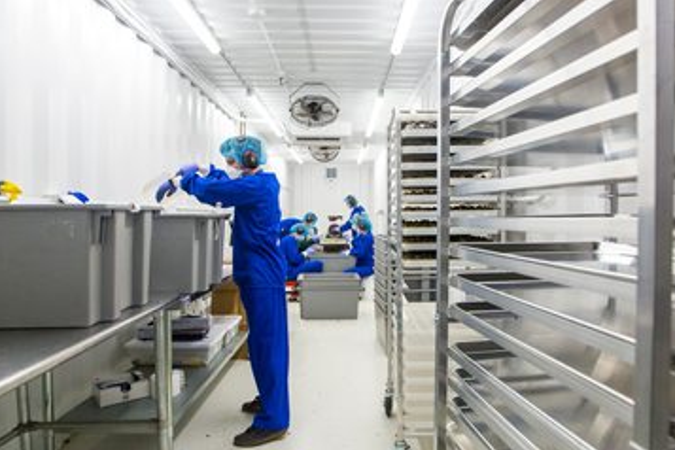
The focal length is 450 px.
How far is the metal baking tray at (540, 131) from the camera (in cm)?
70.5
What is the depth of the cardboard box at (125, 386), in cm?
228.7
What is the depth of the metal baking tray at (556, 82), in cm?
68.2
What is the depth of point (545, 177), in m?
0.69
